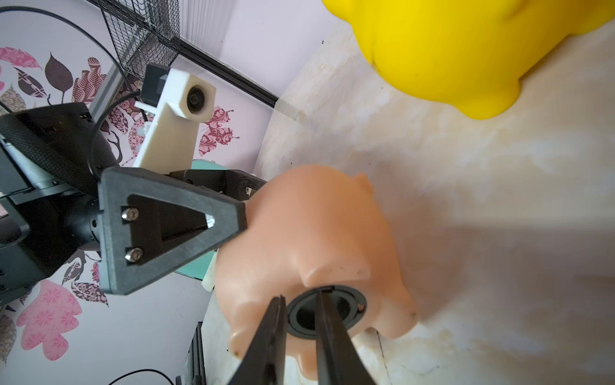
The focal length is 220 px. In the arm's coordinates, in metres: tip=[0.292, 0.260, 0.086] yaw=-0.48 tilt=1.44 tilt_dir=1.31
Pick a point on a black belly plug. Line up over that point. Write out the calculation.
Black belly plug: pixel (355, 310)
Where the gripper would land: (347, 321)
Offset right in the image ≈ 0.006 m
Offset up in the image ≈ 0.003 m
Image right, in the arm's axes = (cos(yaw), sin(yaw)) = (cos(-0.48), sin(-0.48)) = (0.887, -0.462)
Image up, in the arm's axes = (-sin(yaw), cos(yaw)) = (0.462, 0.887)
Move = offset right * image right + offset up * image up = 0.006 * (0.887, -0.462) + 0.003 * (0.462, 0.887) = (0.007, 0.000) m
Goal = tip + move = (0.292, 0.260) + (0.007, 0.000) = (0.299, 0.260) m
Length of the move = sqrt(0.007^2 + 0.000^2) = 0.007 m
Lined up before moving (within 0.02 m)? 0.007 < 0.02, so yes
